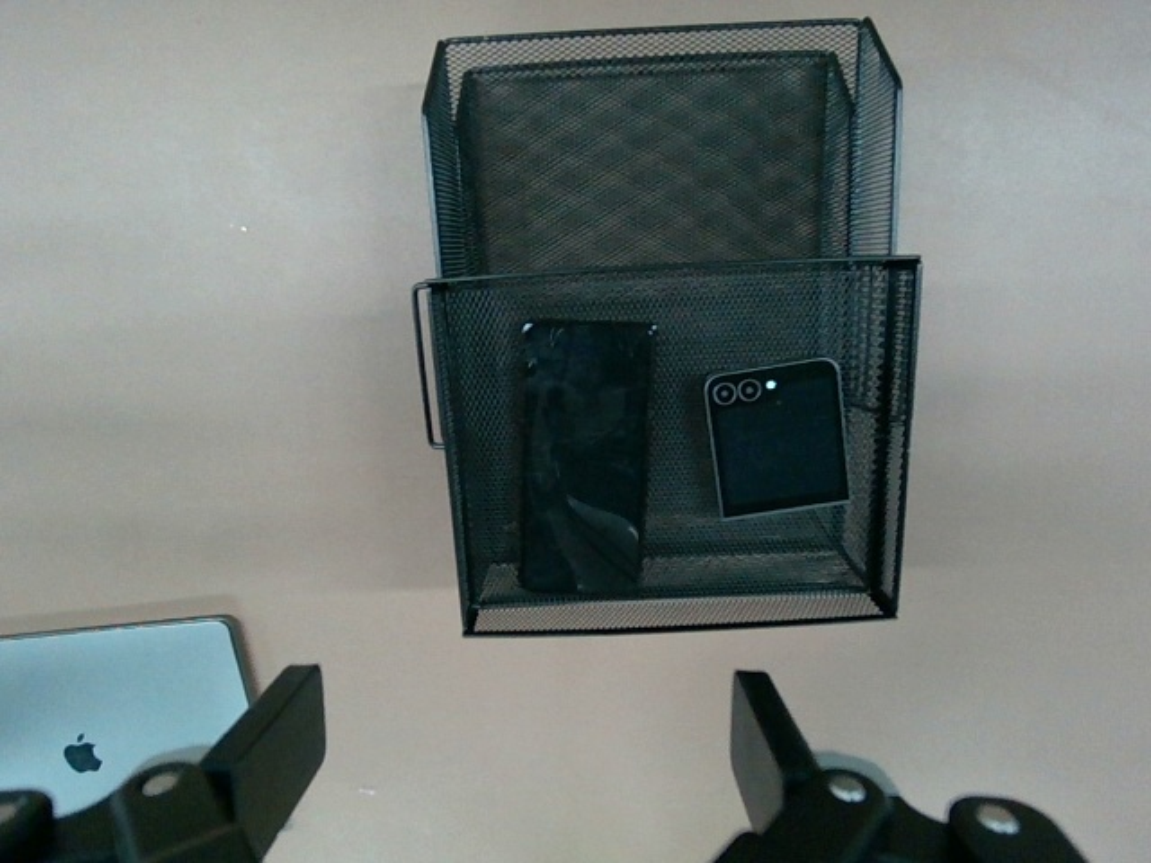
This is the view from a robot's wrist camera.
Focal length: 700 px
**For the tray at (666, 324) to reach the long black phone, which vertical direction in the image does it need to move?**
down

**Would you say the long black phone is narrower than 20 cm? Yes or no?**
yes

